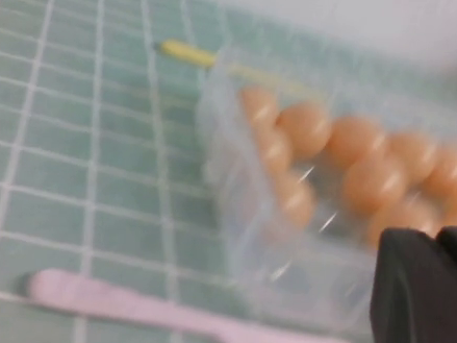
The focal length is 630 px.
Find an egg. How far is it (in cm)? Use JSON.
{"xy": [304, 122], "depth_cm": 47.8}
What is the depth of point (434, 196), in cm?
51.6
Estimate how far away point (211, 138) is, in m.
0.423
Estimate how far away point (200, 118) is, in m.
0.465
